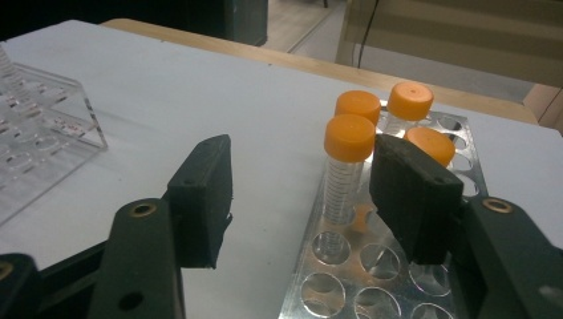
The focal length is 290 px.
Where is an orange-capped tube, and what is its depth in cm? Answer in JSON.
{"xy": [433, 142], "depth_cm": 11.6}
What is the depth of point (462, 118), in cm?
23.6
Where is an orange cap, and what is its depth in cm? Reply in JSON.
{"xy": [351, 130], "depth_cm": 11.9}
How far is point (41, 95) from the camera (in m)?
0.234
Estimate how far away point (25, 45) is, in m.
0.443
